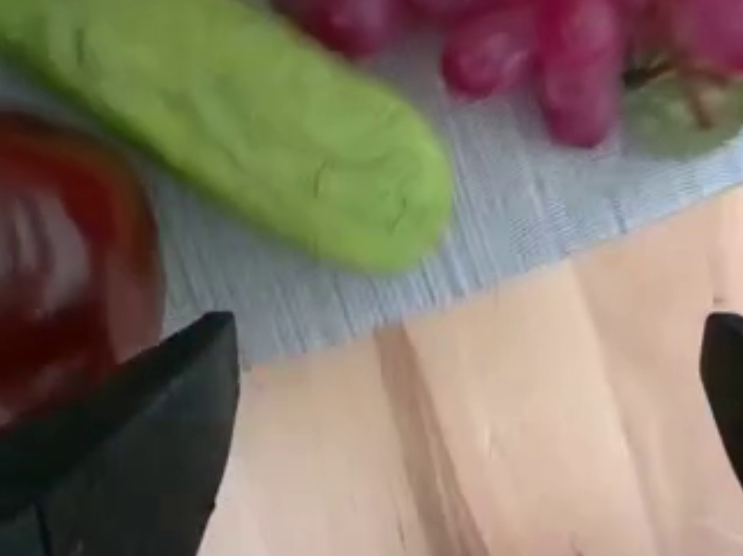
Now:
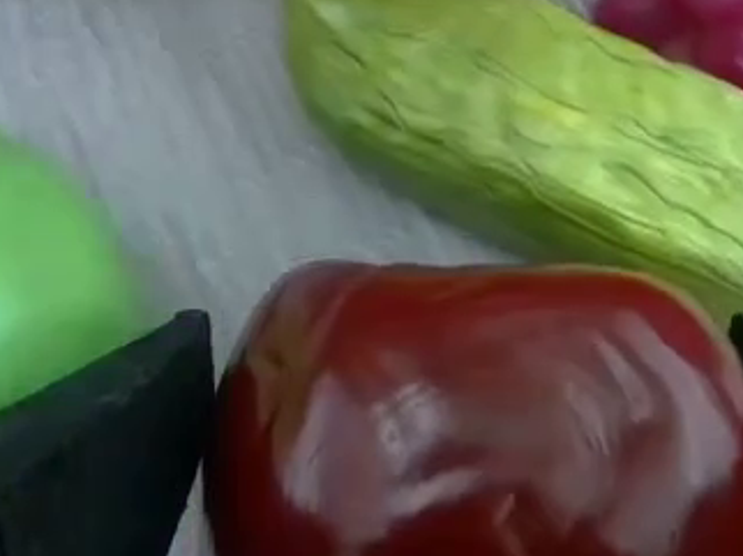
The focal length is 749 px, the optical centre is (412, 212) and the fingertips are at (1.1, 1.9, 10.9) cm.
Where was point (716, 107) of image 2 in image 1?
[272, 59]
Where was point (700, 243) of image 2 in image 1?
[225, 176]
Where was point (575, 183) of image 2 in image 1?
[132, 107]
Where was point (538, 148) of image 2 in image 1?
[105, 72]
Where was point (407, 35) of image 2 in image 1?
out of view
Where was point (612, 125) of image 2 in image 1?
[175, 62]
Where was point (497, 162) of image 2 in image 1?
[69, 77]
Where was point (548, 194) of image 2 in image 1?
[110, 112]
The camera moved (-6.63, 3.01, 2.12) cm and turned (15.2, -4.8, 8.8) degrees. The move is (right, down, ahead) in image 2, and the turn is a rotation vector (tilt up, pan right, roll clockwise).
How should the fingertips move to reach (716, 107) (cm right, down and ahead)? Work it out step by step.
Match in image 1: (272, 59)
Lens distortion: small
With the camera's turn undone = (272, 59) rotated by (-15.2, 4.8, -8.8) degrees = (332, 278)
Parallax in x = 332 - 716 = -384 px
Pixels from centre = 332 - 412 = -80 px
Depth = (focal length * move right - pixels from centre * move ahead) / parallax = (749 * (-6.63) - (-80) * 2.12) / (-384) = (-4965.87 - (-169.6)) / (-384) = -4796.27 / (-384) = 12.5 cm
Right of the camera = (x - centre x) * depth / focal length = (716 - 412) * 12.5 / 749 = 5.1 cm
Down from the camera = (y - centre y) * depth / focal length = (107 - 212) * 12.5 / 749 = -1.8 cm
From the fingertips = (right, down, depth) - fingertips = (5.1, -1.8, 12.5) - (1.1, 1.9, 10.9) = (4.0, -3.7, 1.6) cm
Between the fingers? no
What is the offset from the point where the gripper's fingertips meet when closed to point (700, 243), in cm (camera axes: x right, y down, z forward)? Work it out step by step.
Match in image 1: (225, 176)
Lens distortion: small
With the camera's turn undone = (225, 176) rotated by (-15.2, 4.8, -8.8) degrees = (298, 400)
Parallax in x = 298 - 700 = -402 px
Pixels from centre = 298 - 412 = -114 px
Depth = (focal length * move right - pixels from centre * move ahead) / parallax = (749 * (-6.63) - (-114) * 2.12) / (-402) = (-4965.87 - (-241.68)) / (-402) = -4724.19 / (-402) = 11.8 cm
Right of the camera = (x - centre x) * depth / focal length = (700 - 412) * 11.8 / 749 = 4.5 cm
Down from the camera = (y - centre y) * depth / focal length = (243 - 212) * 11.8 / 749 = 0.5 cm
From the fingertips = (right, down, depth) - fingertips = (4.5, 0.5, 11.8) - (1.1, 1.9, 10.9) = (3.4, -1.4, 0.9) cm
Between the fingers? maybe
